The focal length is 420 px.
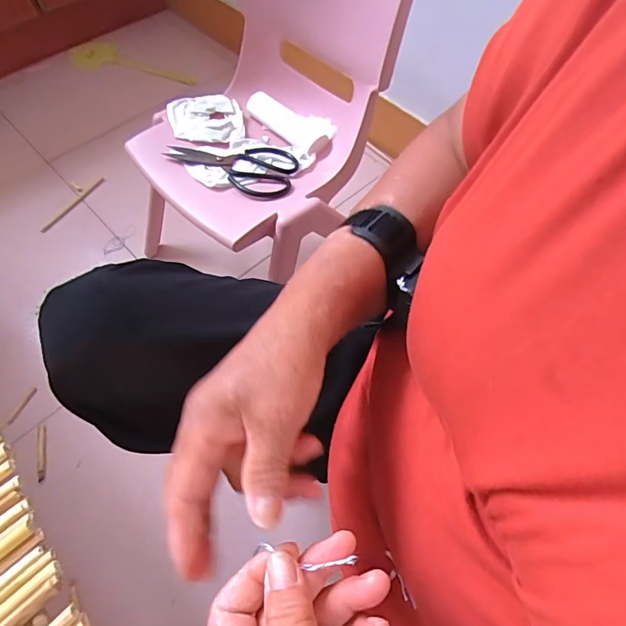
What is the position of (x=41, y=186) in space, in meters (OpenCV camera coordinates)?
(-0.657, -0.305, 1.026)

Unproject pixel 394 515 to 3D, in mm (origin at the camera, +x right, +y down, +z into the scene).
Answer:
(51, 127, 266)

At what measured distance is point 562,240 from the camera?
0.548ft

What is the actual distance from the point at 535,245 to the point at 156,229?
33.58 inches

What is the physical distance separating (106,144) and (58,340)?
977 millimetres

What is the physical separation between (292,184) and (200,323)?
1.202 feet

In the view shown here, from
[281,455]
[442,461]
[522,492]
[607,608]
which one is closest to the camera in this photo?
[607,608]

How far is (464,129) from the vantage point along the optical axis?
0.287 metres

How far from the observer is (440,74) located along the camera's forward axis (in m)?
0.894

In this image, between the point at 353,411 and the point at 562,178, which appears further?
the point at 353,411

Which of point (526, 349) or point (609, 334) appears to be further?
point (526, 349)

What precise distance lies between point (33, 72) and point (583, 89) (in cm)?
159.6

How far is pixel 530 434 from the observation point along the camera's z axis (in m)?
0.176

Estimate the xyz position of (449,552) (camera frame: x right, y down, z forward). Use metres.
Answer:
(0.073, 0.127, 0.226)

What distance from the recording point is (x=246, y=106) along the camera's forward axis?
72.6cm

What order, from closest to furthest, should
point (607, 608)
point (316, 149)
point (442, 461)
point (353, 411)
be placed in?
point (607, 608)
point (442, 461)
point (353, 411)
point (316, 149)

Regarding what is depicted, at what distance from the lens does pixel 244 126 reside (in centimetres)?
70.9

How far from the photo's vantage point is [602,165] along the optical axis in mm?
157

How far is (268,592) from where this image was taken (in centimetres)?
19.7

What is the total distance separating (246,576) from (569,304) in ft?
0.632

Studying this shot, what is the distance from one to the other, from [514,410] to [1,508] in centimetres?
28.5

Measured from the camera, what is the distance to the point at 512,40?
24.2 cm
